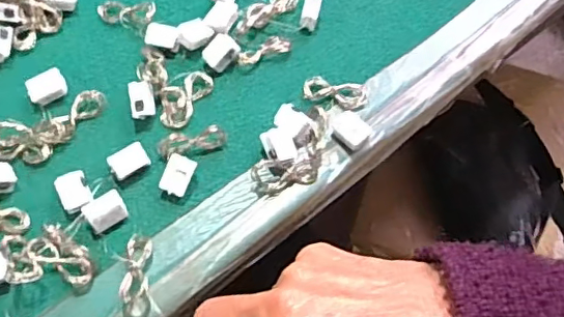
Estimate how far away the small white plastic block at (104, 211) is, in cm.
41.2
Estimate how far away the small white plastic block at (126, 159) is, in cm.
43.0
